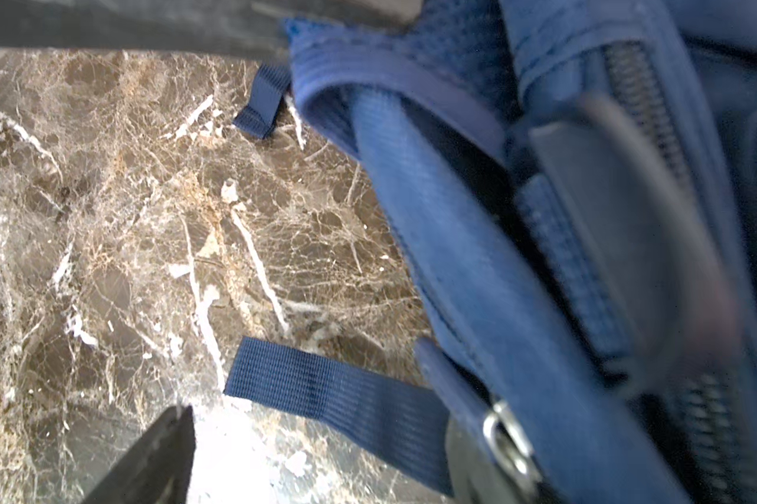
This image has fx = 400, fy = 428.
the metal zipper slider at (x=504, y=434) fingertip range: 4.1 centimeters
